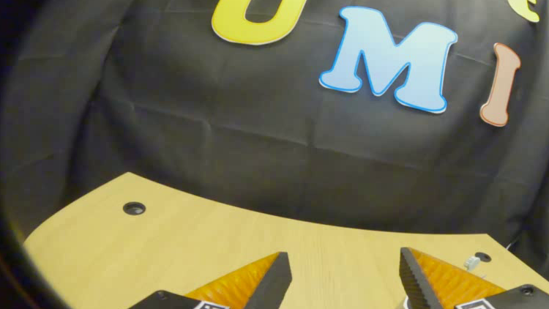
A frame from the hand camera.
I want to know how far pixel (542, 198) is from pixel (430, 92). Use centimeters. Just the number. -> 76.2
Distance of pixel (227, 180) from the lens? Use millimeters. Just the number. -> 807
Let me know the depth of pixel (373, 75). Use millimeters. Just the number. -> 643
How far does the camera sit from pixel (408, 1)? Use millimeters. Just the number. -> 563
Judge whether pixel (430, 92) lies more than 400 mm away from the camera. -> yes
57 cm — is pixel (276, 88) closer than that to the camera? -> no
